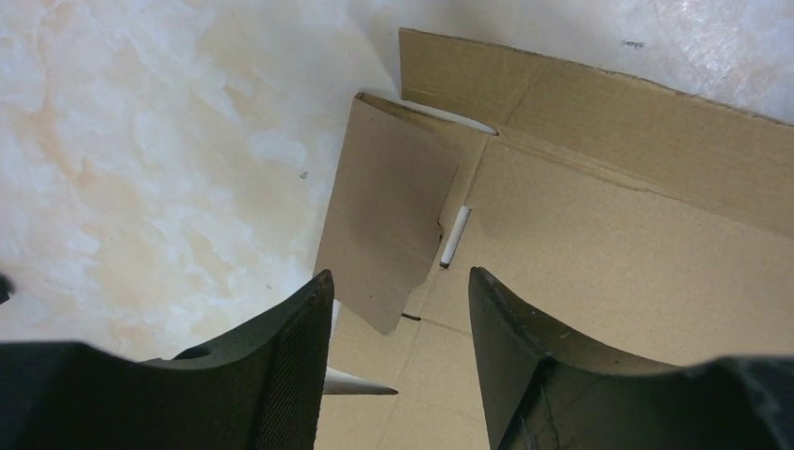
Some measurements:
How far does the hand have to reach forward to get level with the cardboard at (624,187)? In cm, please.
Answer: 2.6cm
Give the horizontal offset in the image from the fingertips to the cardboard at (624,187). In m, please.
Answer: right 0.082m
